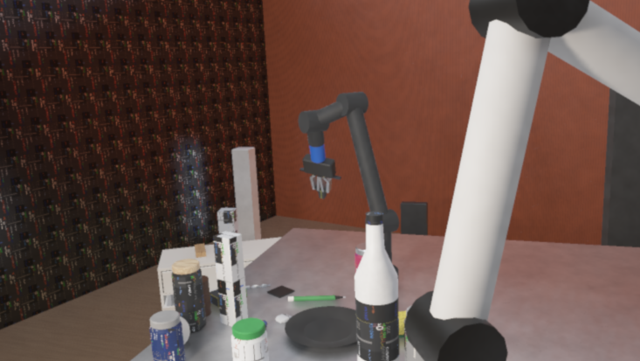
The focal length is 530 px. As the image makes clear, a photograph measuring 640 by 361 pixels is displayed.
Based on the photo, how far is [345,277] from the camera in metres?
1.412

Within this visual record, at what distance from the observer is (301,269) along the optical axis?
1482mm

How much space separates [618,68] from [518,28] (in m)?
0.169

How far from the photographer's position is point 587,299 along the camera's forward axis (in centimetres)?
122.2

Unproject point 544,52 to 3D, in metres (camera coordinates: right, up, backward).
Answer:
(0.288, 0.164, -0.675)

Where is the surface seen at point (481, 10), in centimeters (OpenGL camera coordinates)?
(21.7, 22.9, -70.5)

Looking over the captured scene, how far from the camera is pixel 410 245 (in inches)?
64.49

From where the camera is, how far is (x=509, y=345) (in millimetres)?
1042

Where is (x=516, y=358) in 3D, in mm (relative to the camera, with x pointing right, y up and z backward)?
(368, -333, -996)

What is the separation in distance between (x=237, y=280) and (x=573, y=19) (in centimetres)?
81.7

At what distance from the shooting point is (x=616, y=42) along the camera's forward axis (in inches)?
27.17

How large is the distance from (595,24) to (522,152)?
0.614ft

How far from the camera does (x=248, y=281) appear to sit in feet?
4.638

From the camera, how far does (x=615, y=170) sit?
2.470m

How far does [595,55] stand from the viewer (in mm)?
698

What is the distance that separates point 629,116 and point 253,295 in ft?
6.545

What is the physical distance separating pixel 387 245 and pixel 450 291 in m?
0.614
